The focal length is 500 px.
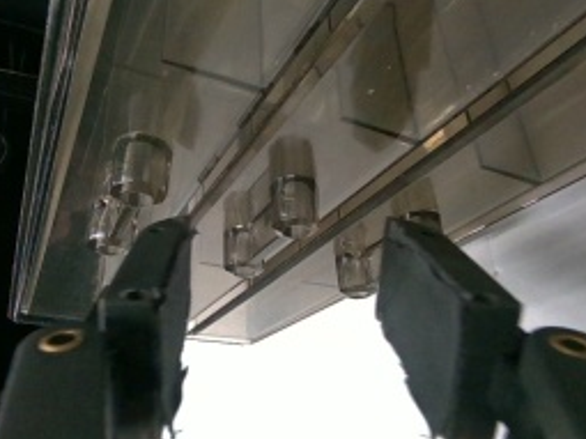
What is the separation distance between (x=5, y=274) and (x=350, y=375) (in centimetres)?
120.1

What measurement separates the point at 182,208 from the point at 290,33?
0.041 metres

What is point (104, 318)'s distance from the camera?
6.6cm

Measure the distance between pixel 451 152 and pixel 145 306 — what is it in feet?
0.214

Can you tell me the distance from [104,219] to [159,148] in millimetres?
19

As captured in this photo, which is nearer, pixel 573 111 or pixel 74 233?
pixel 573 111

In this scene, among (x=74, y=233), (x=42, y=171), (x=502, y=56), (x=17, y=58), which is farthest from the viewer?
(x=17, y=58)

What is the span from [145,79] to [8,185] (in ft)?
4.364

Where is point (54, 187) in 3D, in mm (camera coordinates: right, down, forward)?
(-47, -6, 93)

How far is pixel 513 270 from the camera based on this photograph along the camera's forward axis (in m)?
0.120

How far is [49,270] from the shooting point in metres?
0.141

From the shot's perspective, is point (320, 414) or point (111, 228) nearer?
point (111, 228)

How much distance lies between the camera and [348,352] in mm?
168

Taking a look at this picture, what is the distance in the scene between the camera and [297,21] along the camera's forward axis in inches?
2.72

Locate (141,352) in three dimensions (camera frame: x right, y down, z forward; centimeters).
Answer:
(-2.1, 1.9, 6.8)

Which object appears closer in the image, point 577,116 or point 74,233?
point 577,116

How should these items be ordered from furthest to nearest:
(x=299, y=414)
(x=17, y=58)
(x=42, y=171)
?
(x=17, y=58) → (x=299, y=414) → (x=42, y=171)

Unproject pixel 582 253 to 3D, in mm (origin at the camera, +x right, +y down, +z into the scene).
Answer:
(57, 7, 107)

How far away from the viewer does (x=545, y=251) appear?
0.114 metres

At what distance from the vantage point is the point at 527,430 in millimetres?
67

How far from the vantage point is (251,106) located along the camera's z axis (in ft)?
0.278

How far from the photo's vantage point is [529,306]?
11.5 cm

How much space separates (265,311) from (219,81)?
11.9cm
